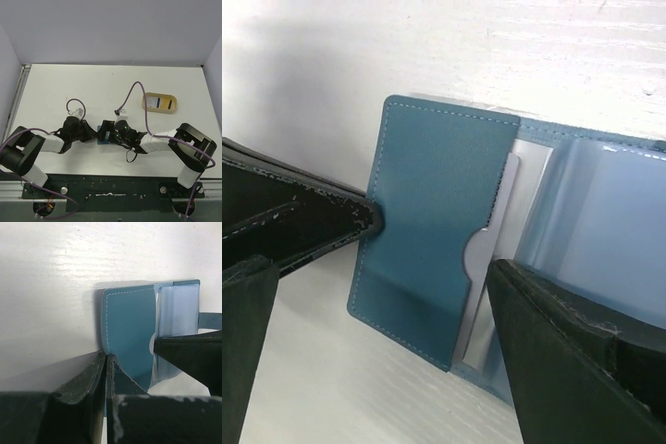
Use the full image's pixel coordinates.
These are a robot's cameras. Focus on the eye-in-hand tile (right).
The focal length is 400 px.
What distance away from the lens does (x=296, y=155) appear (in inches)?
8.15

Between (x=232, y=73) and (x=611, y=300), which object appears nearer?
(x=611, y=300)

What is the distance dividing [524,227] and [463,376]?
0.215 feet

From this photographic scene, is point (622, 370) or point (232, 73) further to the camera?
point (232, 73)

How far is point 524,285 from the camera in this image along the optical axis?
120 millimetres

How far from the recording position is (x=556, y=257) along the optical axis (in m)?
0.150

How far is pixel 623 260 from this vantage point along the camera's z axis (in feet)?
0.462

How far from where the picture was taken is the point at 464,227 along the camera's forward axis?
6.39 inches

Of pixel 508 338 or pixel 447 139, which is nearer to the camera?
pixel 508 338

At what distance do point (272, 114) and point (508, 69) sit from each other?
13.5cm

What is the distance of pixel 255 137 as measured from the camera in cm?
22.2

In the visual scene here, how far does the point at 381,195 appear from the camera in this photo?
0.180m

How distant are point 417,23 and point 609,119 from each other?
0.297 feet

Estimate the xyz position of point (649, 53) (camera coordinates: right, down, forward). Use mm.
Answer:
(65, -54, 137)

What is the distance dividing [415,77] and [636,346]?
0.461ft

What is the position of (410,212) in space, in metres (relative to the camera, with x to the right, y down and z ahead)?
(-0.015, -0.004, 0.173)

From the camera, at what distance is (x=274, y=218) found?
0.151 m
